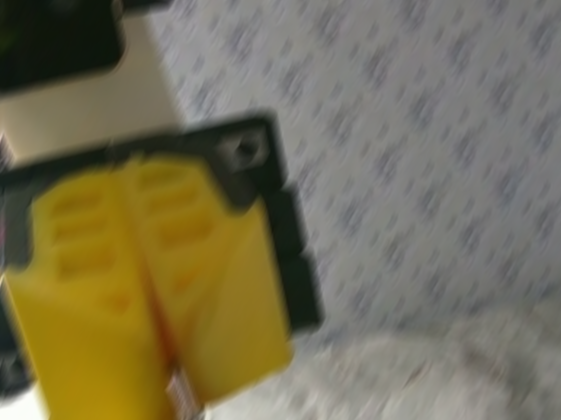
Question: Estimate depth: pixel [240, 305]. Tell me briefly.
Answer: I'd estimate 9.6 centimeters.

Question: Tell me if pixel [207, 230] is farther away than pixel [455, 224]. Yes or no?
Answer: No

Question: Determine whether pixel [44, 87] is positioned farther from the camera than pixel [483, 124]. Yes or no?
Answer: No

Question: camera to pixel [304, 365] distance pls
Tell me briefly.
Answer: Maybe 75.0 centimeters.

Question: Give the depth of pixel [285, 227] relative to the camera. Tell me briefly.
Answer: I'd estimate 16.9 centimeters.

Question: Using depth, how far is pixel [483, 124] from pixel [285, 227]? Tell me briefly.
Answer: About 72.6 centimeters apart.

